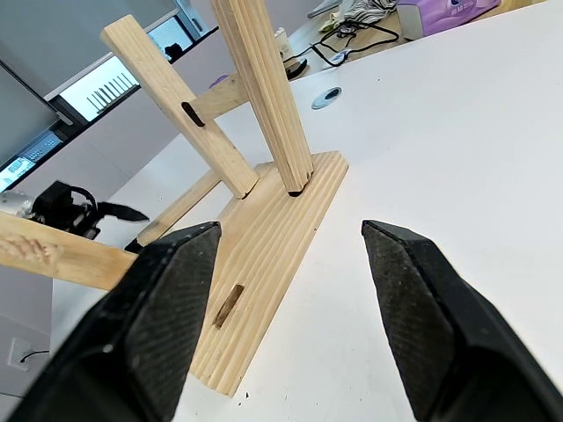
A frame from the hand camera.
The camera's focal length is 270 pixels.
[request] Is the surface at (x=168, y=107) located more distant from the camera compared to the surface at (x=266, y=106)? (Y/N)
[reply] Y
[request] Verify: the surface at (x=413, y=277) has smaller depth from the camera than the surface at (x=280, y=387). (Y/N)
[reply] Y
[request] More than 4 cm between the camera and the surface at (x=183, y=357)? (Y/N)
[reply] Y
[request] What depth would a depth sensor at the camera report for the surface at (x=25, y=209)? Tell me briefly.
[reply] Roughly 34.3 cm.
